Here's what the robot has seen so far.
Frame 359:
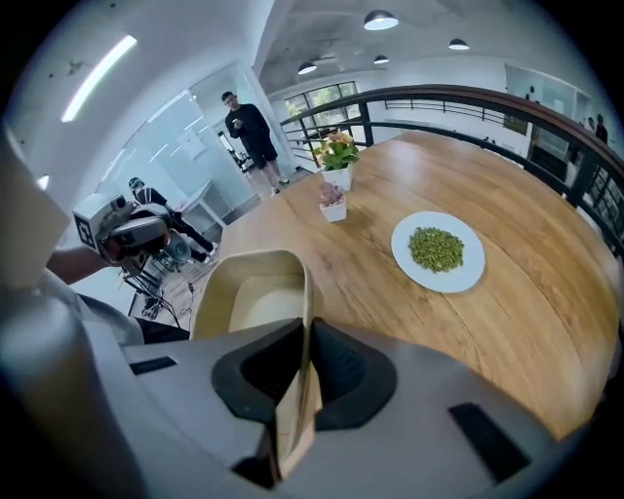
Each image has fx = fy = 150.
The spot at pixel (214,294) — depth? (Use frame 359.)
139 millimeters
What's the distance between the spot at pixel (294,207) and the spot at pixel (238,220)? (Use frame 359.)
242 millimeters
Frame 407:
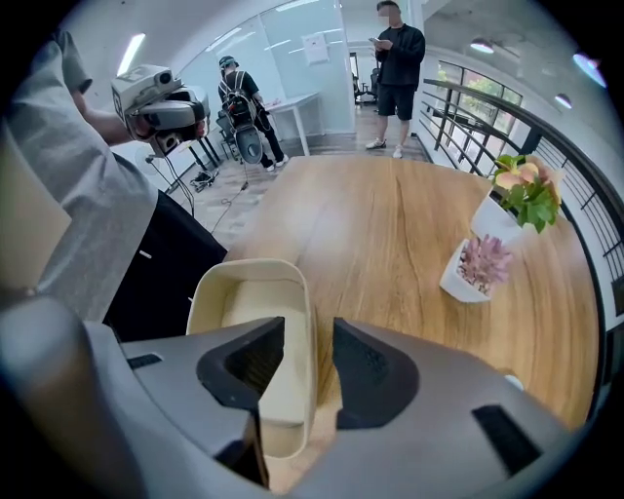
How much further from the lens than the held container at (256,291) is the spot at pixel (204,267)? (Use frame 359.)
1716 millimeters
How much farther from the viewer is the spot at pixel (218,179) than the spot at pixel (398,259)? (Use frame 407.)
2069 millimeters
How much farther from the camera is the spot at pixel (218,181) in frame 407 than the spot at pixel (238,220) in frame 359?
1692 millimeters
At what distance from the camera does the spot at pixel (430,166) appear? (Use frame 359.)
322 millimeters
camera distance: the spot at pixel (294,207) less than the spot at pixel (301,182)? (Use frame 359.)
Yes
